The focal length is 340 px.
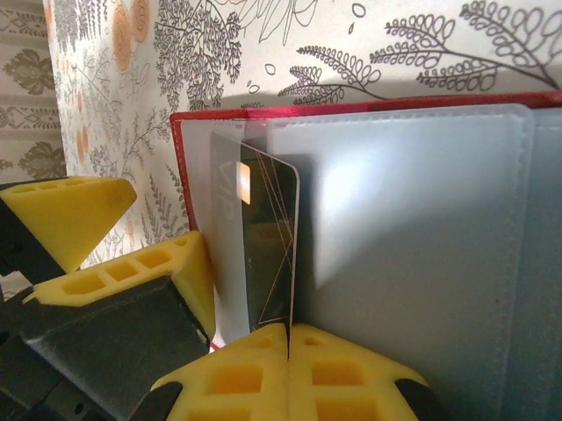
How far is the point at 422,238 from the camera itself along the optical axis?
68mm

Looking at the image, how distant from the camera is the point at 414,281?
0.07 metres

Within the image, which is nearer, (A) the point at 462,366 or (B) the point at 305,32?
(A) the point at 462,366

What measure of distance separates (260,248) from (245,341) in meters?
0.03

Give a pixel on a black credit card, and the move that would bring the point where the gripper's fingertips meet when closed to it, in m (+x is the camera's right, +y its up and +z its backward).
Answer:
(267, 250), offset (-0.006, 0.024, -0.006)

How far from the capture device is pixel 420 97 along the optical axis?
0.07 metres

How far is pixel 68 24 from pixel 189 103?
30.3 centimetres

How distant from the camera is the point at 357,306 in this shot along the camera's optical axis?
83 mm

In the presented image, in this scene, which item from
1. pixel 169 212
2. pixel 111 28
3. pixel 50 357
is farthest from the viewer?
pixel 111 28

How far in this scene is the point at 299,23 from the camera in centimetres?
9.2

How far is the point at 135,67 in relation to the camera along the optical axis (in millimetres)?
202

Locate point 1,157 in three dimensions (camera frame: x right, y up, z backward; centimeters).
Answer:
(-42.7, 8.0, -51.3)

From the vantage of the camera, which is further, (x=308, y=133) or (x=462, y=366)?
(x=308, y=133)

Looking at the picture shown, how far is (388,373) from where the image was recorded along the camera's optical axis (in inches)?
2.57

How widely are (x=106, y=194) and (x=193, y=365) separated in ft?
0.53

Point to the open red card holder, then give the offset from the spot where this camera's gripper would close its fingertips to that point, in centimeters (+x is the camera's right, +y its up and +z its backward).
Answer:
(351,107), offset (1.5, 6.0, 1.1)

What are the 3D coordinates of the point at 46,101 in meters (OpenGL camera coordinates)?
(-0.378, 0.174, -0.542)

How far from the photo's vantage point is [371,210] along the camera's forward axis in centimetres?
7.6
